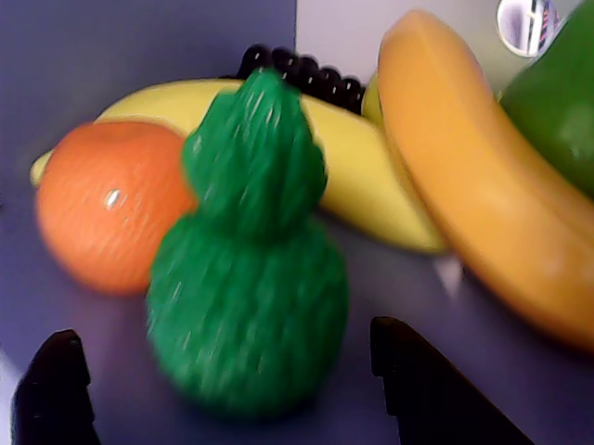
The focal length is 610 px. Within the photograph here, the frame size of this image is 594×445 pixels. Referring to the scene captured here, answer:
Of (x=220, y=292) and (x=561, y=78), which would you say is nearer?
(x=220, y=292)

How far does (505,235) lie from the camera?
0.496 ft

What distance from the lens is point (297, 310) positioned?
0.114 m

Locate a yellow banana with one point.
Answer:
(367, 177)

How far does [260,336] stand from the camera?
0.111 meters

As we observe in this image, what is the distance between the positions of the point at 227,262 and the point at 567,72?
132 mm

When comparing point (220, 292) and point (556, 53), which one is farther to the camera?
point (556, 53)

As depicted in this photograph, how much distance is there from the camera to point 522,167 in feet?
0.504

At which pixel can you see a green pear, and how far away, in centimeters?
(557, 103), 18.7 centimeters

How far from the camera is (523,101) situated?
0.654ft

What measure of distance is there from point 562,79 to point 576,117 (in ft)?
0.047

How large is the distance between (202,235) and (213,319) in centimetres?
1.6

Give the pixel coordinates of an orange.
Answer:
[107,205]

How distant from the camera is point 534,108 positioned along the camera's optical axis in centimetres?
19.4

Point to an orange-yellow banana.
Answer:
[473, 205]

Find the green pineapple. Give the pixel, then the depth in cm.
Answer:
[249, 279], 11.2 cm

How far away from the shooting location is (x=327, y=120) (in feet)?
0.664

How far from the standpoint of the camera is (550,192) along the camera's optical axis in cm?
15.0

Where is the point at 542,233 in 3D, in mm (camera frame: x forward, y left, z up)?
(147, -55, -3)

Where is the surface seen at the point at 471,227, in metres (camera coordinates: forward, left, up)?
(0.157, -0.040, -0.002)
